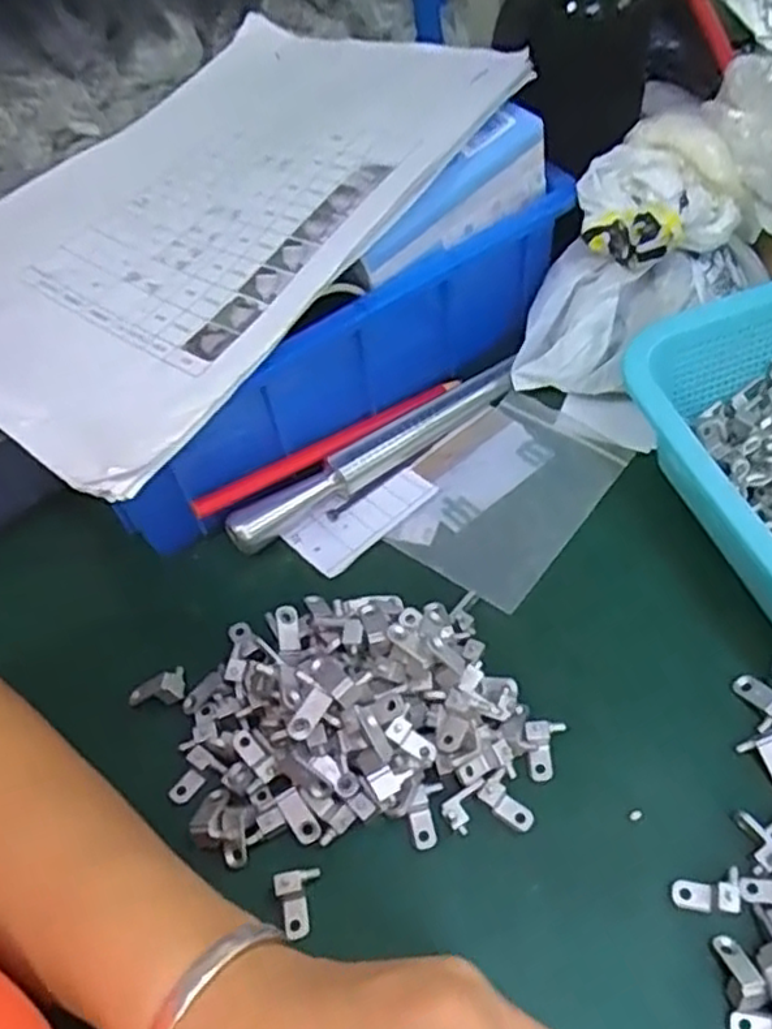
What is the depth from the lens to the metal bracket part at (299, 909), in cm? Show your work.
Edge pixels: (296, 869), (296, 942)
Real size across the view ≈ 2.8 cm
Size in the image = 942 - 869 = 73 px
Focal length ≈ 800 px
Depth = focal length * real size / size in the image = 800 * 2.8 / 73 = 30.7 cm
